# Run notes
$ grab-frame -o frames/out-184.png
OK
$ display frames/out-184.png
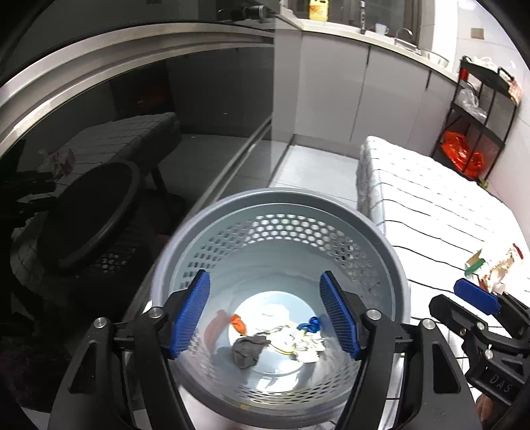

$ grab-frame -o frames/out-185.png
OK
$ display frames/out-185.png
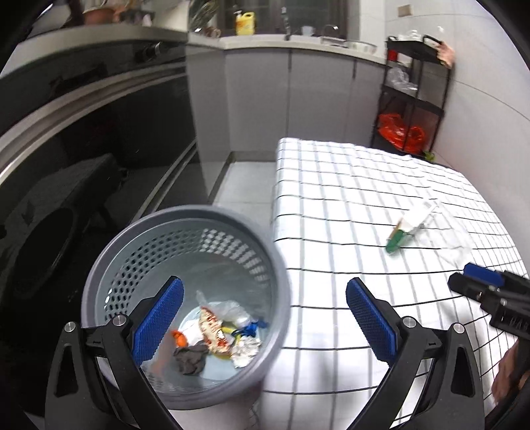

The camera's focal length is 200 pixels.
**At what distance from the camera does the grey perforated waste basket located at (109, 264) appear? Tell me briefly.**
Roughly 226 mm.

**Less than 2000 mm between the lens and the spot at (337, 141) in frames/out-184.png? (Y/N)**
Y

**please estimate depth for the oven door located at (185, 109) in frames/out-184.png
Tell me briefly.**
I'd estimate 241 mm.

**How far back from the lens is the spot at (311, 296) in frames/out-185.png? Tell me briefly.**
Close to 210 mm.

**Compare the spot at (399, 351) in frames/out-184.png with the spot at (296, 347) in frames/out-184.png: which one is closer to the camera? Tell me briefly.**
The spot at (399, 351) in frames/out-184.png, by the look of it.

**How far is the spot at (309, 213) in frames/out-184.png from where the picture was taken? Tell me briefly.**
The depth is 270 mm.

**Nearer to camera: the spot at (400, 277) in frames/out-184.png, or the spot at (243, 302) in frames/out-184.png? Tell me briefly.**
The spot at (400, 277) in frames/out-184.png is in front.

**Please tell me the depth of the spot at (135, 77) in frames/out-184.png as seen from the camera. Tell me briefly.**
Roughly 138 mm from the viewpoint.

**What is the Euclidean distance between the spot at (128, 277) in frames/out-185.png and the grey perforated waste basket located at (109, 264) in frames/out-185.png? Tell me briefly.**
The distance is about 47 mm.

